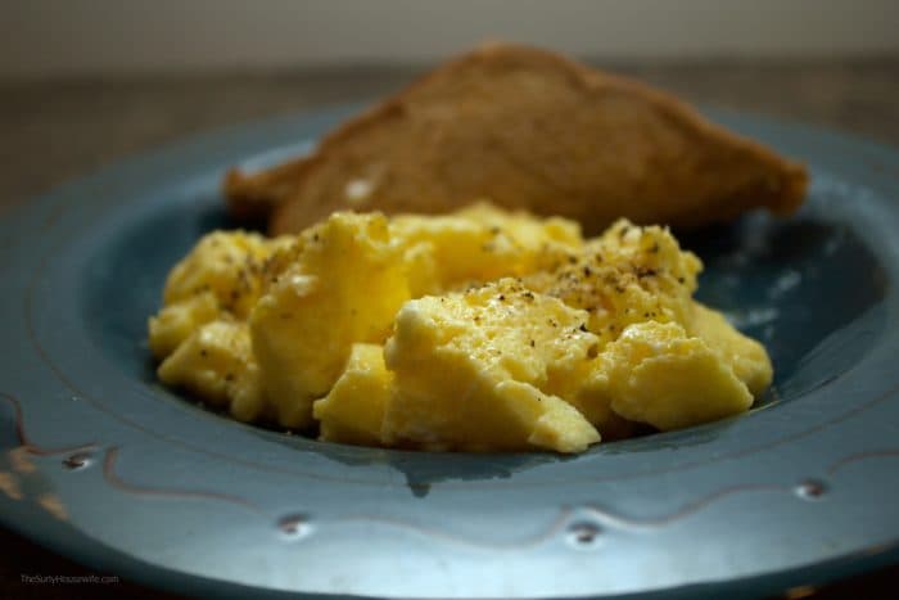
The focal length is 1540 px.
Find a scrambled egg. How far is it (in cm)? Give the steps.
Pixel: (452, 333)
Edge pixels: (149, 323), (766, 353)
Apparent size = √((766 - 149)² + (353 - 323)²) = 618 px
True size ≈ 12.1 cm
Depth = focal length × true size / apparent size = 1540 × 12.1 / 618 = 30.2 cm
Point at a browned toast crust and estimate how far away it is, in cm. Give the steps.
Pixel: (528, 153)
Edge pixels: (230, 174), (795, 163)
Apparent size = √((795 - 230)² + (174 - 163)²) = 565 px
True size ≈ 14.2 cm
Depth = focal length × true size / apparent size = 1540 × 14.2 / 565 = 38.7 cm
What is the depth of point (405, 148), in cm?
39.4
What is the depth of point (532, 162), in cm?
38.6
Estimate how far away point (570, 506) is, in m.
0.257
